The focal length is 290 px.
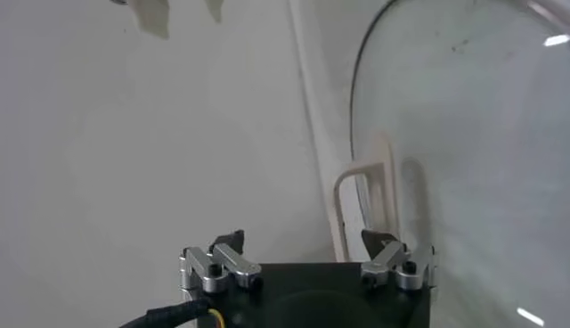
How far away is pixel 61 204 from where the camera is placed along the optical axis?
59.4 centimetres

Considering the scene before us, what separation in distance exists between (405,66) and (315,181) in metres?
0.442

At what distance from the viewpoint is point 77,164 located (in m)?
0.583

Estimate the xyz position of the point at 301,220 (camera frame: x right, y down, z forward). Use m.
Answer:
(0.031, 0.120, 0.656)

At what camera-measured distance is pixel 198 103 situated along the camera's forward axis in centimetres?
58.5

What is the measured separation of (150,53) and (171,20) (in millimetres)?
72

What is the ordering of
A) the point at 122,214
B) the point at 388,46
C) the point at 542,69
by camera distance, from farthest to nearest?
the point at 122,214 > the point at 388,46 > the point at 542,69

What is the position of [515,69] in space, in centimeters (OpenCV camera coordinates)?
(10.2, -4.4, 13.0)

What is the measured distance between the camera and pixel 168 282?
0.654 metres

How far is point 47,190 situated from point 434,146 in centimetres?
70.5

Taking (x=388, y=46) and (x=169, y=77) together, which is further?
(x=169, y=77)

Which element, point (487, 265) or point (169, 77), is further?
point (169, 77)

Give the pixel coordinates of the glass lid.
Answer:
[463, 135]

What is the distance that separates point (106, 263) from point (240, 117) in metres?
0.431

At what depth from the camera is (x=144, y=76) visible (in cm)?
56.4

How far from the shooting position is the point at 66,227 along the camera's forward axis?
1.985 ft

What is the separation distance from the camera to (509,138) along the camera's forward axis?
140 millimetres

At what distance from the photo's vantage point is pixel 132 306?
2.155 ft
